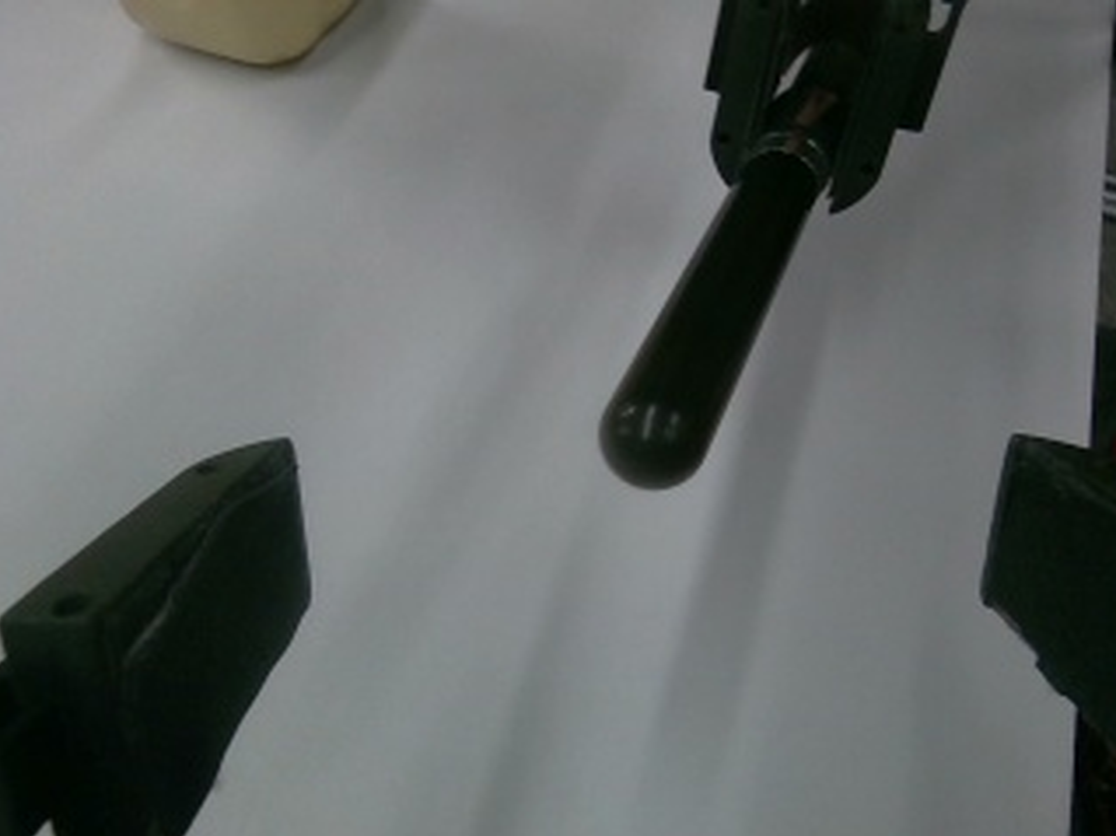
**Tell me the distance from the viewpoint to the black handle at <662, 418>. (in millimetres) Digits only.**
108

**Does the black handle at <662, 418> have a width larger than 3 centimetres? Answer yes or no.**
No.

